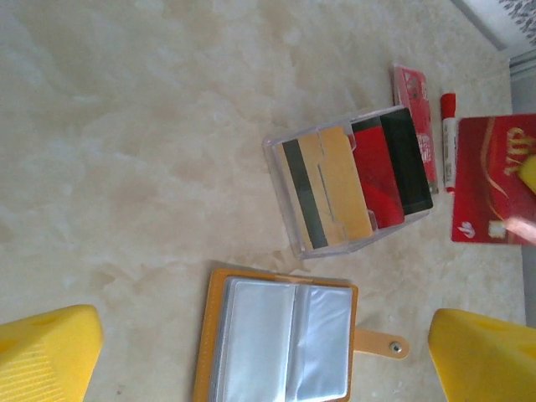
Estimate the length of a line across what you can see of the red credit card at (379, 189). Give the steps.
True size ~ 8.4 cm
Endpoints: (365, 129), (389, 226)
Size in pixels = sqrt((389 - 365)**2 + (226 - 129)**2) = 100 px
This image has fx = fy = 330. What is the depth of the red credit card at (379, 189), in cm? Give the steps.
Distance = focal length * true size / size in pixels = 330 * 8.4 / 100 = 27.7 cm
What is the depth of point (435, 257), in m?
0.428
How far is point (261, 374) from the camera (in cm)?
24.2
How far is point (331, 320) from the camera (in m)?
0.289
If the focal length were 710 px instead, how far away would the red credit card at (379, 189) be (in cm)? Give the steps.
Distance = focal length * true size / size in pixels = 710 * 8.4 / 100 = 59.6 cm
